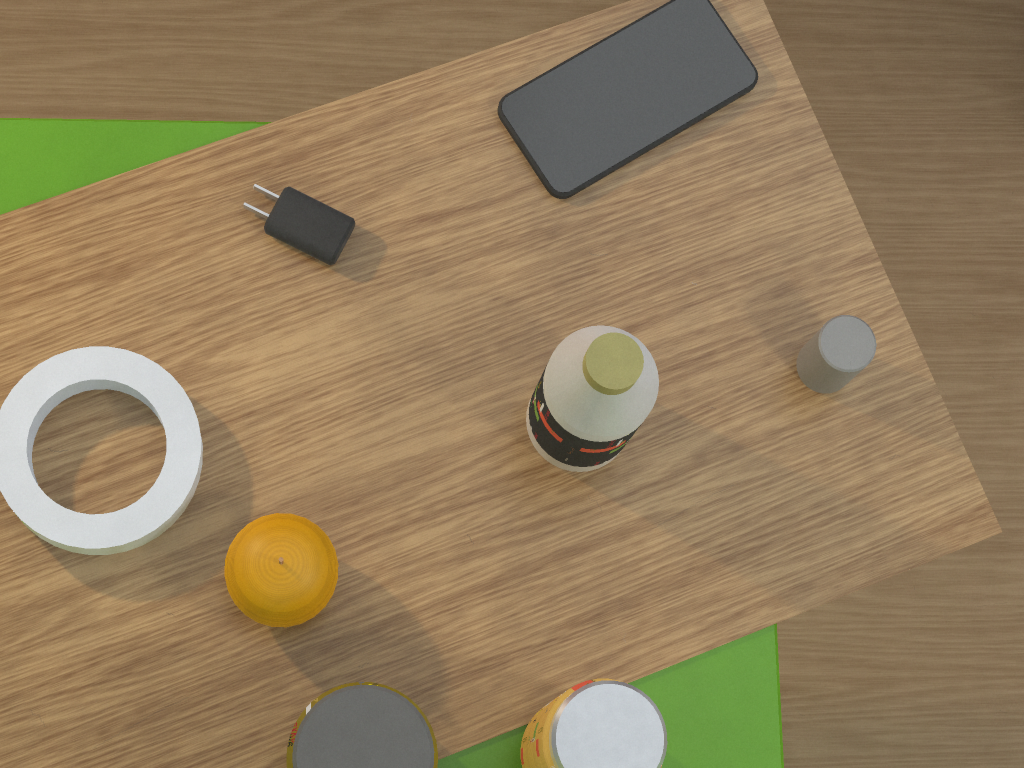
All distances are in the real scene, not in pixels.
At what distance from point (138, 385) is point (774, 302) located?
0.373 metres

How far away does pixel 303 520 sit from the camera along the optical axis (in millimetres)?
1127

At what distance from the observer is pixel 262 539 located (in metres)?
1.111

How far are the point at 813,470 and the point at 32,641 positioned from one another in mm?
452

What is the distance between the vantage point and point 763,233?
1.237 meters

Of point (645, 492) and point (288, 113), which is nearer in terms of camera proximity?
point (645, 492)

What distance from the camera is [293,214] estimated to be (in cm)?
119.3

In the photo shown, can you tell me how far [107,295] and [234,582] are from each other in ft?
0.631

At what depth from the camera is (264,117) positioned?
191.9 cm

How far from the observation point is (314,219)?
3.917 feet

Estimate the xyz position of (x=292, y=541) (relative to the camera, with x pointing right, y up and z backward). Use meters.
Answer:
(-0.117, -0.084, -1.111)

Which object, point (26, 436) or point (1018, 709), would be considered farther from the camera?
point (1018, 709)

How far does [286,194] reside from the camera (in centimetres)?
119.6

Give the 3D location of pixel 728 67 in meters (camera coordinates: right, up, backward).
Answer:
(0.130, 0.190, -1.250)

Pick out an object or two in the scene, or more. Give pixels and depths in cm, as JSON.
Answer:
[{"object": "charger", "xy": [306, 224], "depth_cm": 119.3}, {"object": "cylinder", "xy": [836, 354], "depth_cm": 116.6}]

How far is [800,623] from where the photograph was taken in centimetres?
186.0

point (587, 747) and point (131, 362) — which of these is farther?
point (131, 362)

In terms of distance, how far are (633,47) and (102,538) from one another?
1.402 feet
